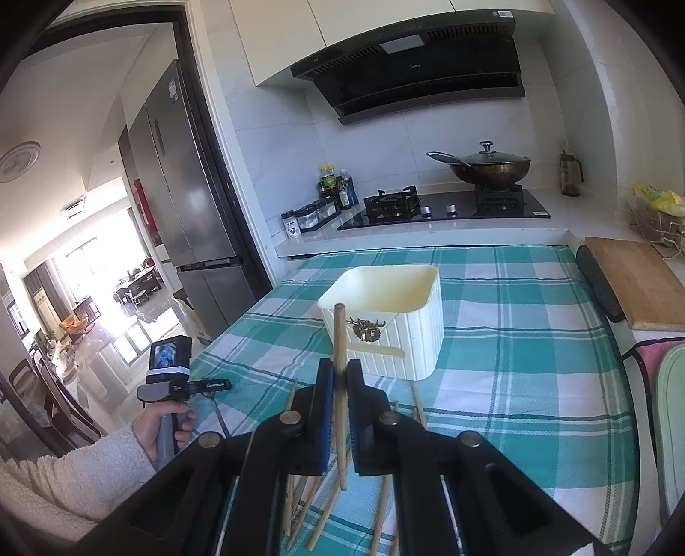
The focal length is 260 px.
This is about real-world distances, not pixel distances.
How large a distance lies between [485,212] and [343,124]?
81.5cm

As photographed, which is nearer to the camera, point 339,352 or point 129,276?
point 339,352

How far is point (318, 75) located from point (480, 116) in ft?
2.392

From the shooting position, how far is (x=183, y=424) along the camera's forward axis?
31.9 cm

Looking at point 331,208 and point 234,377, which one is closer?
point 234,377

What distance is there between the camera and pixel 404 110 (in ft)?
3.236

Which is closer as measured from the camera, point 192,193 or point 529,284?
point 529,284

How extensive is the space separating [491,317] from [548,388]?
0.605ft

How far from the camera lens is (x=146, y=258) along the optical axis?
493.0 cm

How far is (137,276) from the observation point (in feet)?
15.119

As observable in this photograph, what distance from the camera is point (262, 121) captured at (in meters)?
0.920

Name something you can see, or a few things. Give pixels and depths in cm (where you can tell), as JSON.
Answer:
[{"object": "lidded wok", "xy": [488, 164], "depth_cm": 65.2}, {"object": "grey steel fridge", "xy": [180, 188], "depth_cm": 106.5}, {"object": "white-tiled wall", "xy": [385, 145], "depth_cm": 113.4}, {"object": "black range hood", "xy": [410, 72]}, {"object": "gas hob", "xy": [445, 208]}]

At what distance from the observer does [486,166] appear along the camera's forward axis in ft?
2.161

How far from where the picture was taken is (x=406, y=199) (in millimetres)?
952

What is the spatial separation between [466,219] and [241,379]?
742 millimetres

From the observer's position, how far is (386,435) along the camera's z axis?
0.073 m

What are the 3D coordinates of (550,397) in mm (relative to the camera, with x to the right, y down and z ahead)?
(279, 134, 242)

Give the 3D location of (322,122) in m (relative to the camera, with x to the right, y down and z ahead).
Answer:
(-0.084, -0.939, 1.196)
